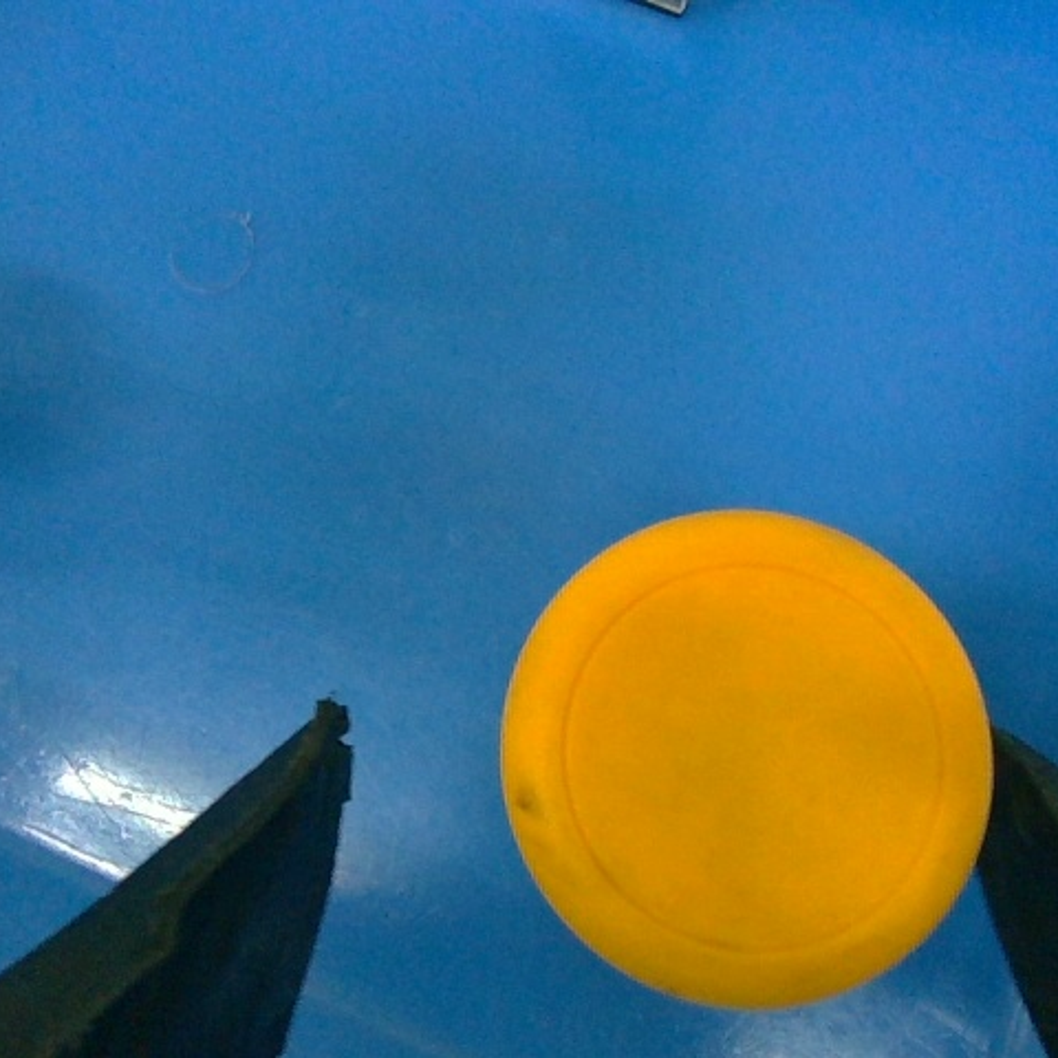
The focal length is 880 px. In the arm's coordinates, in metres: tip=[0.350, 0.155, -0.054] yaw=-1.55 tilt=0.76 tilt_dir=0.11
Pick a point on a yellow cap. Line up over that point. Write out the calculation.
Yellow cap: pixel (748, 757)
Where the gripper would land: (648, 750)
Offset right in the image ~ 0.008 m
Offset up in the image ~ 0.000 m
Image right, in the arm's axes = (cos(yaw), sin(yaw)) = (cos(-1.55), sin(-1.55)) = (0.021, -1.000)
Image up, in the arm's axes = (-sin(yaw), cos(yaw)) = (1.000, 0.021)
Move = offset right * image right + offset up * image up = 0.008 * (0.021, -1.000) + 0.000 * (1.000, 0.021) = (0.000, -0.008) m
Target = tip + move = (0.350, 0.155) + (0.000, -0.008) = (0.350, 0.147) m
Distance to move = sqrt(0.000**2 + (-0.008)**2) = 0.008 m
Lined up already (within 0.02 m)? 0.008 < 0.02, so yes
